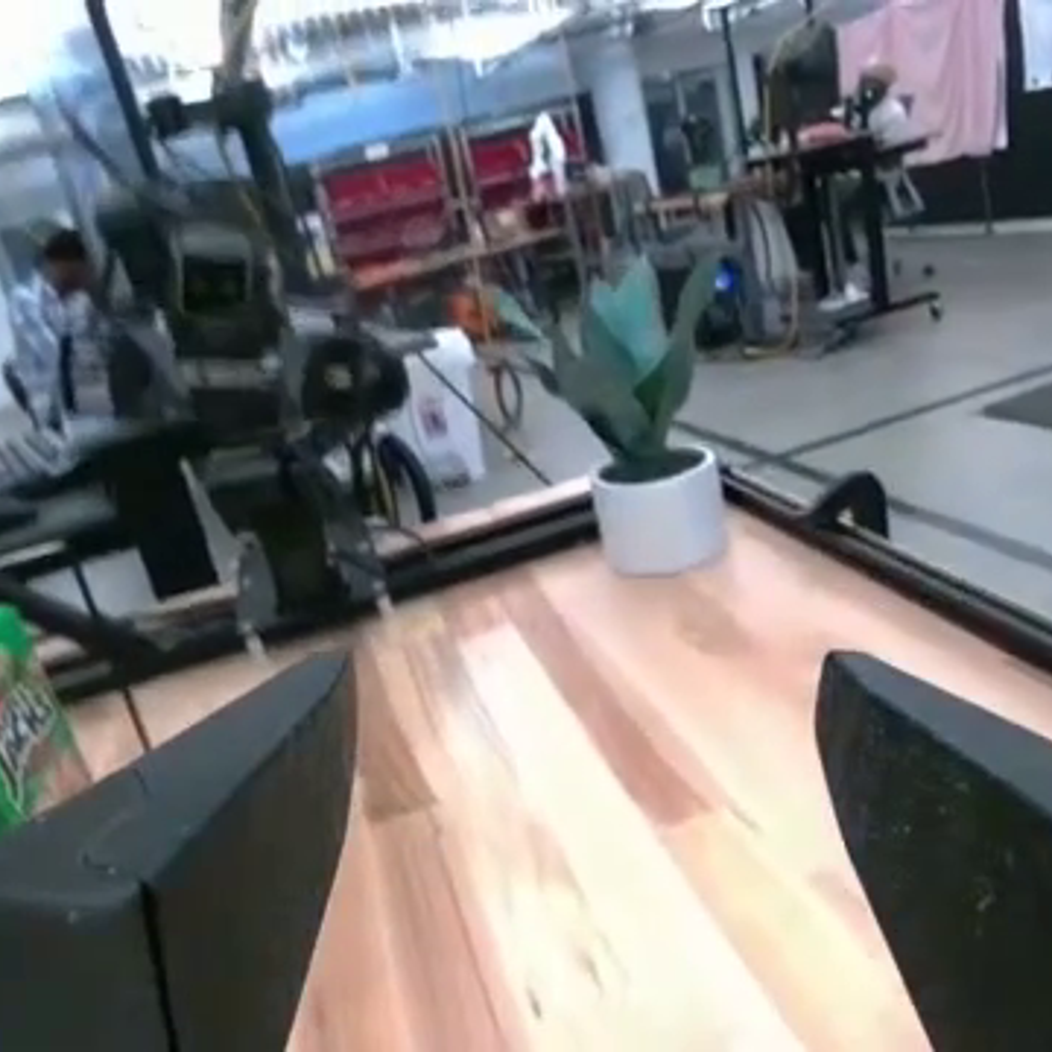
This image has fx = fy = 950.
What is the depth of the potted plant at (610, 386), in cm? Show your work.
Real size ≈ 22.7 cm
Endpoints: (607, 285), (617, 572)
Size in pixels = sqrt((617 - 607)^2 + (572 - 285)^2) = 287 px
Depth = focal length * real size / size in pixels = 950 * 22.7 / 287 = 75.1 cm
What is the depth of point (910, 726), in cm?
8.5
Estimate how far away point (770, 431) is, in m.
4.097
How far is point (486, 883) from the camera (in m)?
0.446
